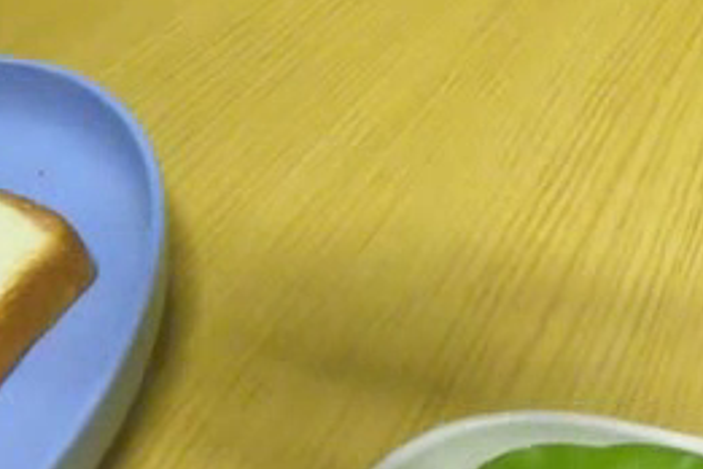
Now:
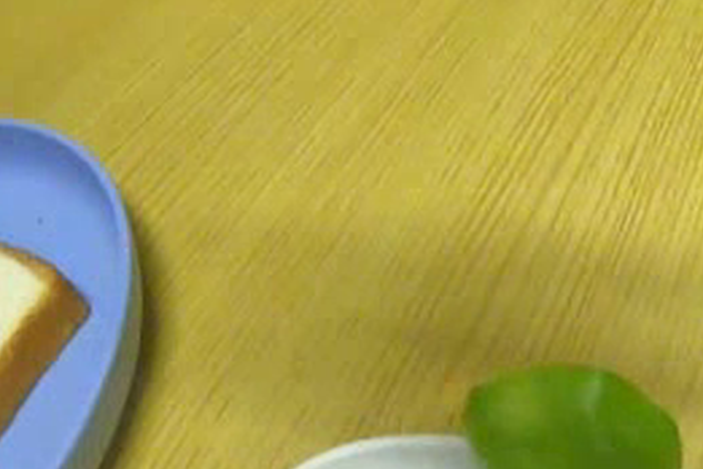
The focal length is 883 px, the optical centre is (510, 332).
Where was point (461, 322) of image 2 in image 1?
[528, 317]
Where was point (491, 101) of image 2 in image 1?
[548, 93]
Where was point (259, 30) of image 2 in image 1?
[293, 3]
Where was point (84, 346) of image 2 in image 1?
[94, 308]
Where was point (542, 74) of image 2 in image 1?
[600, 72]
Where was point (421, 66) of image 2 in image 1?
[471, 52]
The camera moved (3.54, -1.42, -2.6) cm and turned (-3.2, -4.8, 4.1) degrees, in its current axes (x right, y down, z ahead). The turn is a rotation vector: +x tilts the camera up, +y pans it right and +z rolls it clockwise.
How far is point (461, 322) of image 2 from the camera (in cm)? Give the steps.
Same point in image 1: (528, 317)
Lens distortion: small
Without the rotation = (528, 317) rotated by (3.2, 4.8, -4.1) degrees = (599, 263)
Disparity in x = 599 − 461 = 138 px
Pixels from centre = 599 − 510 = 89 px
Depth = (focal length × move right − pixels from centre × move ahead) / disparity = (883 × 3.54 − 89 × (-2.6)) / 138 = (3125.82 − (-231.4)) / 138 = 3357.22 / 138 = 24.3 cm
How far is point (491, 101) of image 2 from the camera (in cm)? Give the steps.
Same point in image 1: (548, 93)
Lens distortion: too large to triangulate
Depth by eye ≈ 30.0 cm
